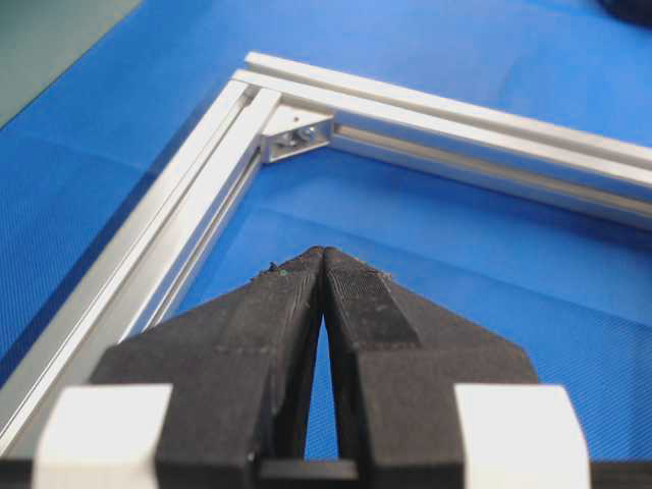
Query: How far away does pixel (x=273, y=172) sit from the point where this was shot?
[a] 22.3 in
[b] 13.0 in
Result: b
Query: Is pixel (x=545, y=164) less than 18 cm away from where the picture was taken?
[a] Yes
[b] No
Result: b
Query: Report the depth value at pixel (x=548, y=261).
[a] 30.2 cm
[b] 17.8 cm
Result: a
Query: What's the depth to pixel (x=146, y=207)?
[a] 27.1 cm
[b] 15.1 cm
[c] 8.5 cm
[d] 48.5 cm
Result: a
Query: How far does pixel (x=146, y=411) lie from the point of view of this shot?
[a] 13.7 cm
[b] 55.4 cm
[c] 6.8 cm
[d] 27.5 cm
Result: c
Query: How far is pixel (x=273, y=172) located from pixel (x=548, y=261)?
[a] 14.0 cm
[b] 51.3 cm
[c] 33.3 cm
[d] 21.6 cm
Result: a
